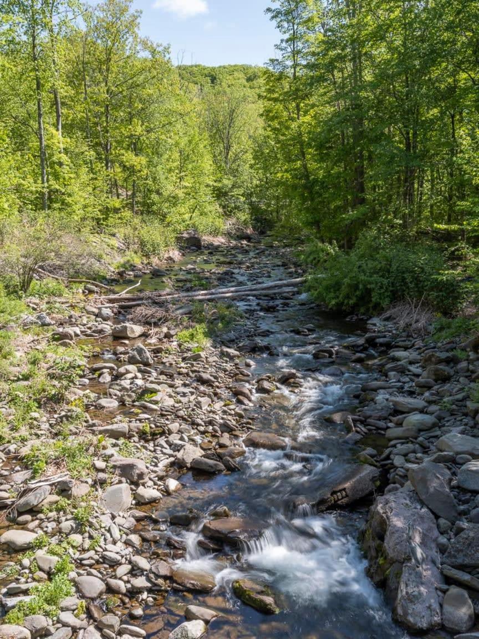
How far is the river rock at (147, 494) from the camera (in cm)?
598.0
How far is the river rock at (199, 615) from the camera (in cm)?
436.5
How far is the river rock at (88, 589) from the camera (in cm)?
446.1
